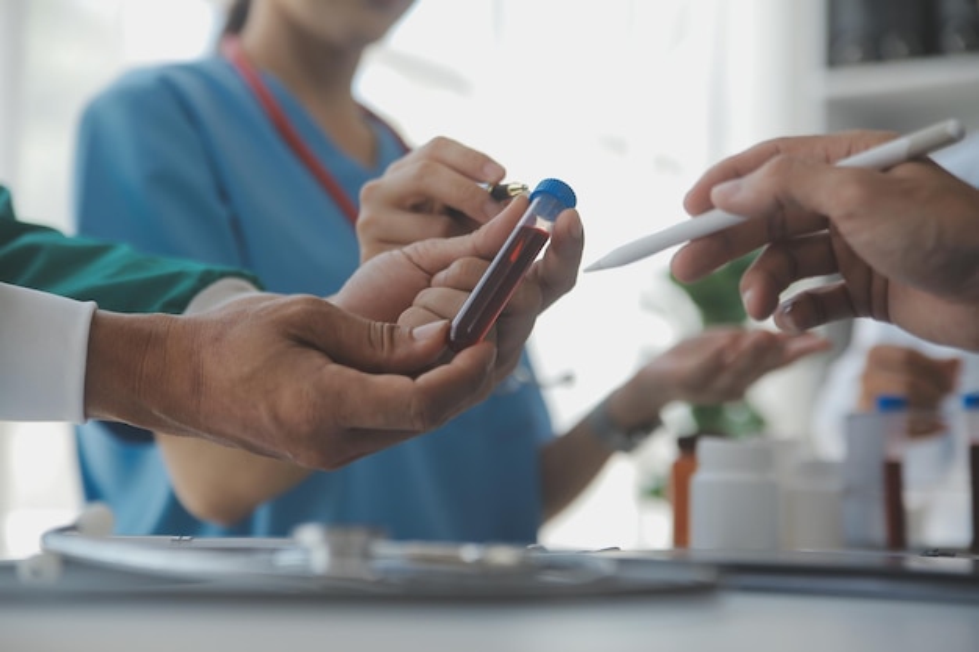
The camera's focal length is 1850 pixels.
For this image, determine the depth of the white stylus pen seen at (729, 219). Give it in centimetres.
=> It's 74.3 centimetres away.
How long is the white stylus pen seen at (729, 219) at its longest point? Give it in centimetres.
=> I'd put the white stylus pen seen at (729, 219) at 16.0 centimetres.
